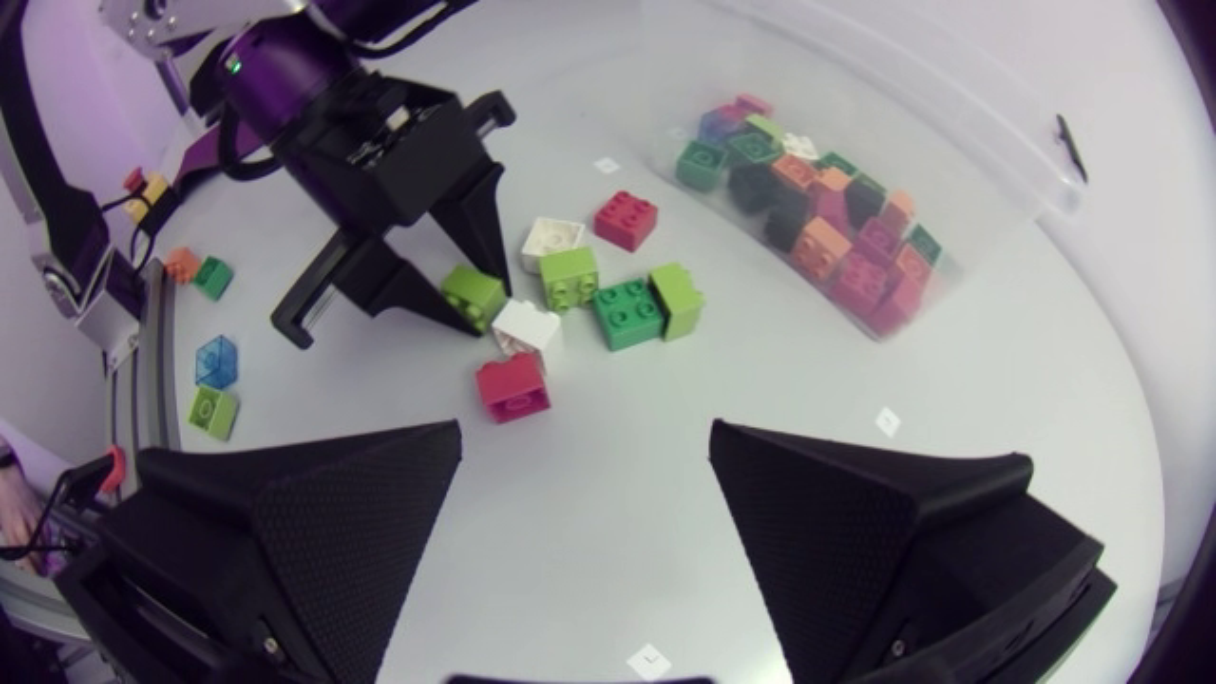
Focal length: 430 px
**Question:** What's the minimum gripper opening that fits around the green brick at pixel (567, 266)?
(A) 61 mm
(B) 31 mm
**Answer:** (B) 31 mm

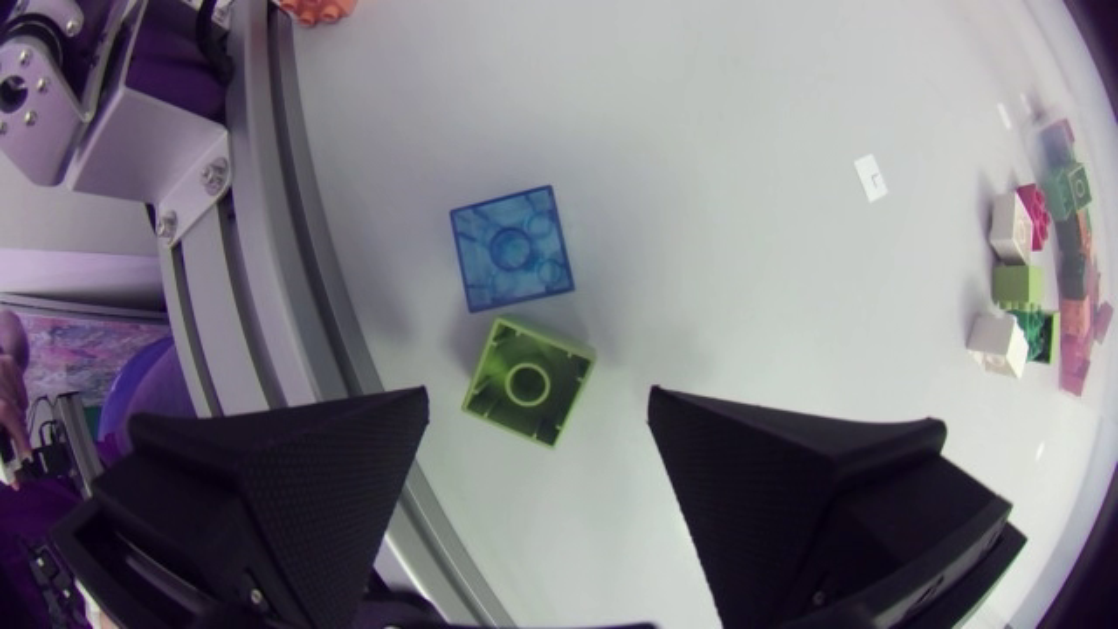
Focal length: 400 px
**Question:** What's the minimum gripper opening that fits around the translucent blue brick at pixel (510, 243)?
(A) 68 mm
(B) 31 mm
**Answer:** (B) 31 mm

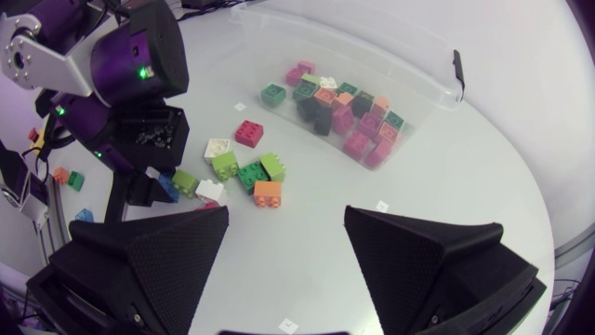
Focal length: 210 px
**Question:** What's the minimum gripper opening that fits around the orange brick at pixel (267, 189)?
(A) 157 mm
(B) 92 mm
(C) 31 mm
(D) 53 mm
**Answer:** (C) 31 mm

